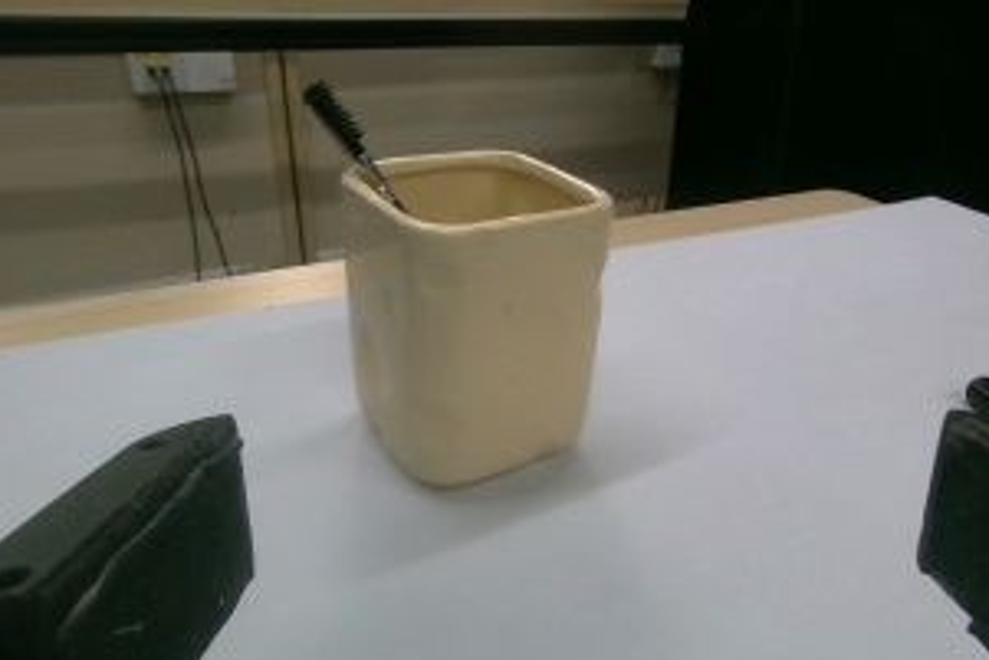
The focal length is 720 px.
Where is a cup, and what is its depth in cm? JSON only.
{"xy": [474, 313], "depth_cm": 23.4}
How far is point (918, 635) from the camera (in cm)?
23.3
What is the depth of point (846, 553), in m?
0.263
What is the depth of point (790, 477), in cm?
29.9
